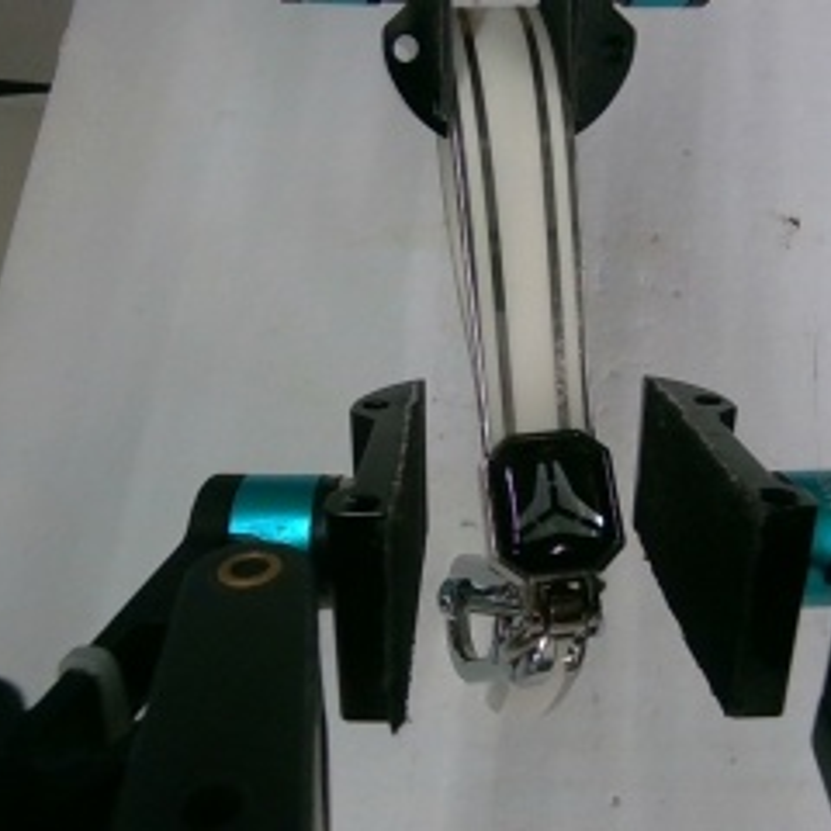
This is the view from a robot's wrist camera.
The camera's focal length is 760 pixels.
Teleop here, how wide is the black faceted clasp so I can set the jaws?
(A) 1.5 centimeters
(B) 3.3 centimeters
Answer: (A)
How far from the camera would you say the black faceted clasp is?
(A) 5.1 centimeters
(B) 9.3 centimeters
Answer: (B)
